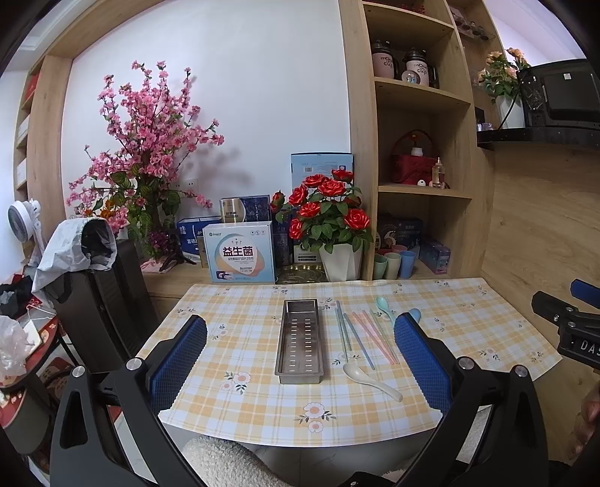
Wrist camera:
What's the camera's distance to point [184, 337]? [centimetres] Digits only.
9.0
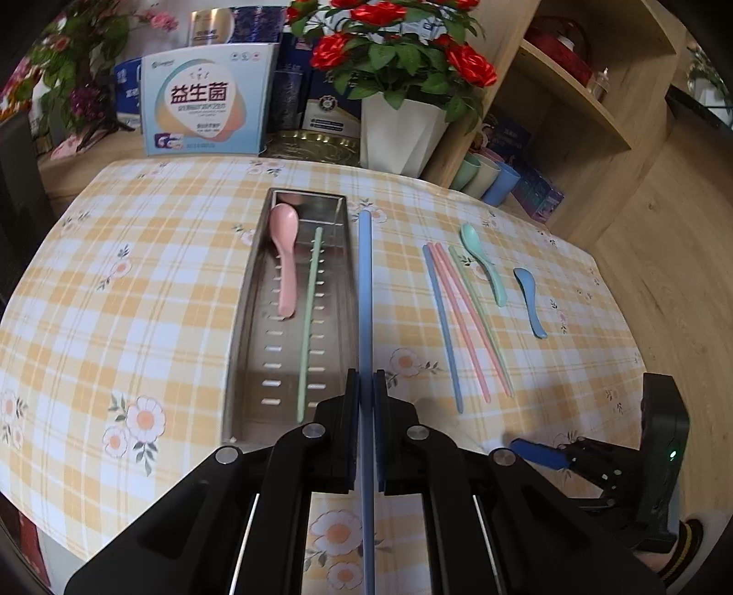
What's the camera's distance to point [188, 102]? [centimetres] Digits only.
35.3
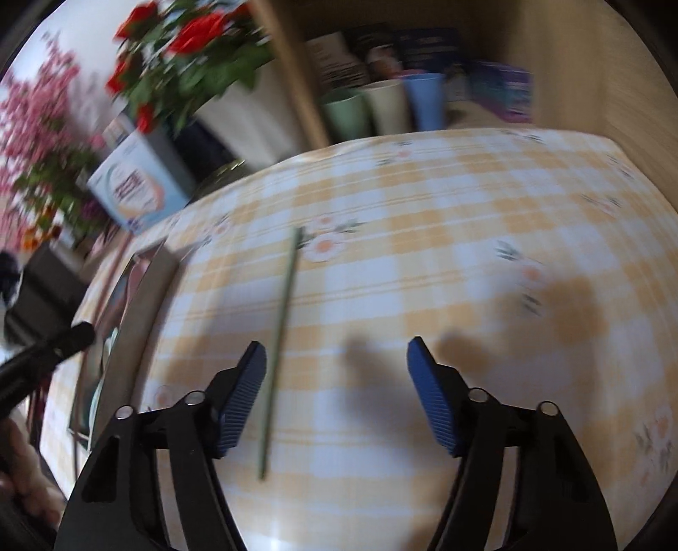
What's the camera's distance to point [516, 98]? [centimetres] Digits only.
30.7
